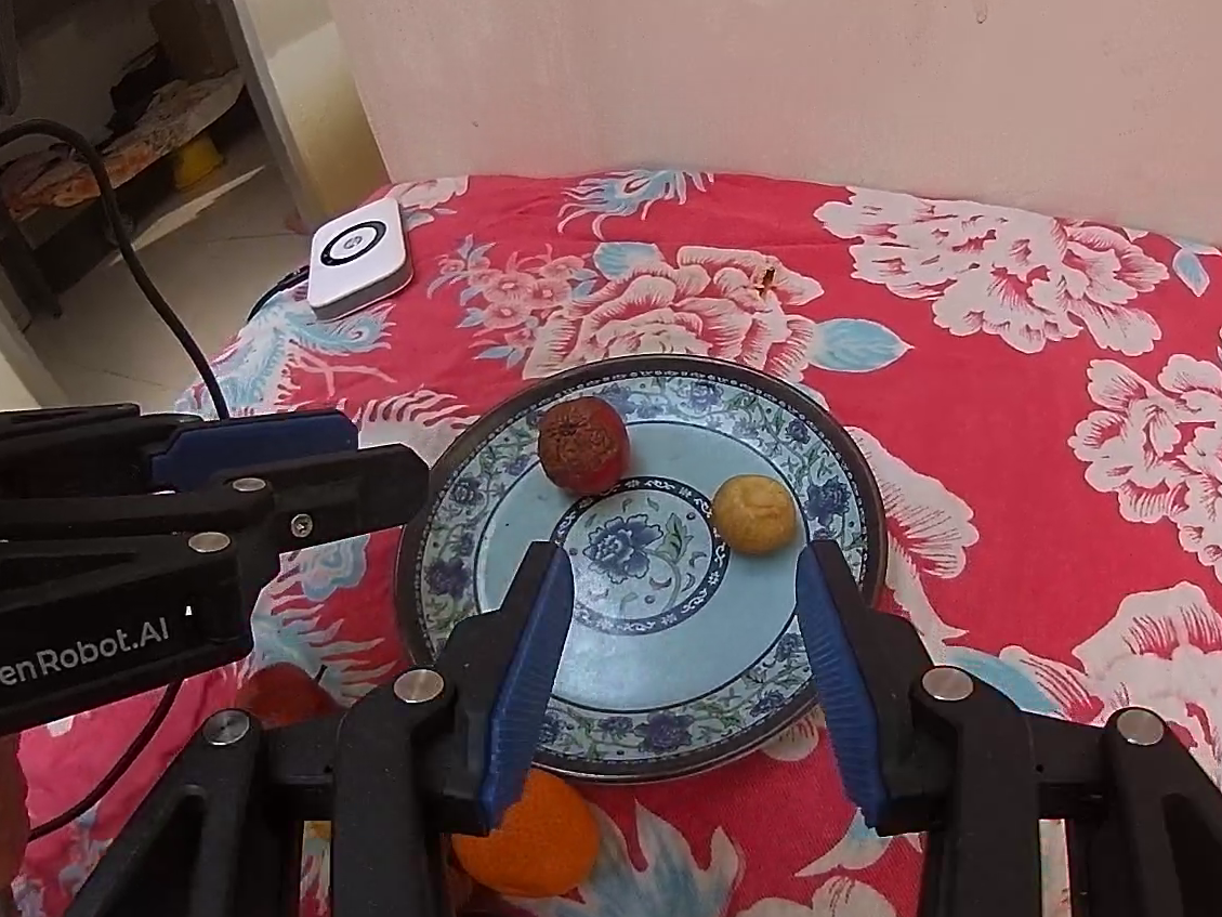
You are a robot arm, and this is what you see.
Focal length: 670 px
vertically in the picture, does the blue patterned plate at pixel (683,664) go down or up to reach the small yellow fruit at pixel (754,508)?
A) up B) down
A) up
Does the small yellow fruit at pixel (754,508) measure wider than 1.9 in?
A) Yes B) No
B) No
